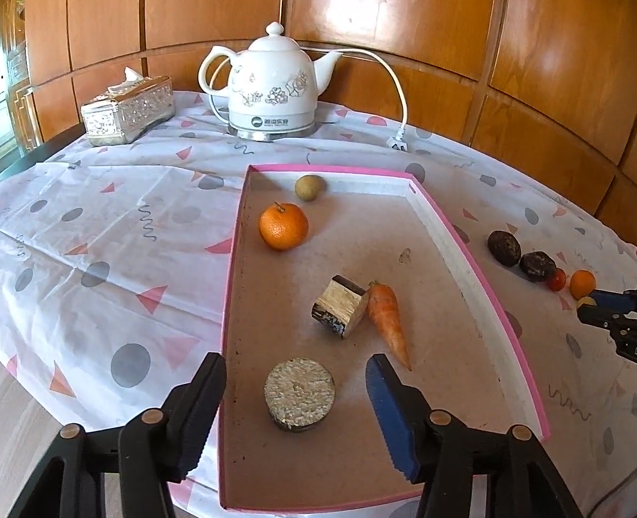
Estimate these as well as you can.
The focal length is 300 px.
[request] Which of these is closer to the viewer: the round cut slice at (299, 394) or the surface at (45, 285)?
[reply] round cut slice at (299, 394)
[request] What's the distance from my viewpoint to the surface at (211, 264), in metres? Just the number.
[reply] 0.229
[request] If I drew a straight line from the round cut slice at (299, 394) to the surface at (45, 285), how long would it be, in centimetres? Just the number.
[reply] 25.0
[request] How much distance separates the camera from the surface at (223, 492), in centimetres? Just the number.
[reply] 9.1
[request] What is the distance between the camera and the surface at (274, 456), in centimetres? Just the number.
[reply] 12.8
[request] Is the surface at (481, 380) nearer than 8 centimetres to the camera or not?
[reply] no
